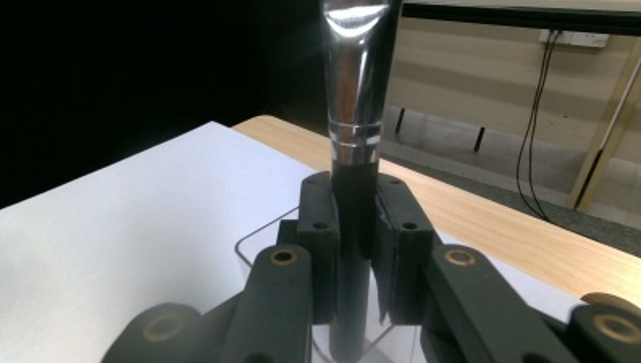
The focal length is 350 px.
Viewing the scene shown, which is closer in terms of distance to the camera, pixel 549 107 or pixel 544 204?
pixel 549 107

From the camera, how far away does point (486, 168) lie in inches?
62.27

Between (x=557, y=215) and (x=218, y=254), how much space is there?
139.2 cm

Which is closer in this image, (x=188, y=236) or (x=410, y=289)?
(x=410, y=289)

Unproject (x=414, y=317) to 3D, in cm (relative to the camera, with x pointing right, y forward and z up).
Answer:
(2.1, 7.7, -3.0)

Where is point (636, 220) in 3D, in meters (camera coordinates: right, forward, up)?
(1.125, 1.244, -0.138)

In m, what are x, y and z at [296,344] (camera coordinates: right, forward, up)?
(-0.003, 0.046, -0.022)

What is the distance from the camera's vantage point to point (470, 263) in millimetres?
65

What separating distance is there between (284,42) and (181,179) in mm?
734

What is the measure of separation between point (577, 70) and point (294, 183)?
1118mm

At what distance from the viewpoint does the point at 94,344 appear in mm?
258

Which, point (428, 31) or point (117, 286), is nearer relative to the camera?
point (117, 286)

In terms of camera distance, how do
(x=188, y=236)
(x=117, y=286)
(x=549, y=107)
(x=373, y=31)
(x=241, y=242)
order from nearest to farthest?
(x=373, y=31), (x=241, y=242), (x=117, y=286), (x=188, y=236), (x=549, y=107)

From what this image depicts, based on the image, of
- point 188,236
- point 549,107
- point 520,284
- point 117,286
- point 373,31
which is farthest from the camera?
point 549,107

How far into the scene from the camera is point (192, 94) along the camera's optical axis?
87.6 cm

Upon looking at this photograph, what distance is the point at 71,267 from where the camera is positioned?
32.5cm

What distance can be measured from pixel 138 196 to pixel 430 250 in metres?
0.414

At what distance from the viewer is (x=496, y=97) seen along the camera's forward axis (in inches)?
49.98

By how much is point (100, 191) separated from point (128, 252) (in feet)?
0.443

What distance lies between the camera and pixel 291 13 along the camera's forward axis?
1020 mm

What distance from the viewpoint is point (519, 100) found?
1227 millimetres

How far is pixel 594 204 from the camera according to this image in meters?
1.328

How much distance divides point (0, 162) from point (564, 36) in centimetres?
144.9
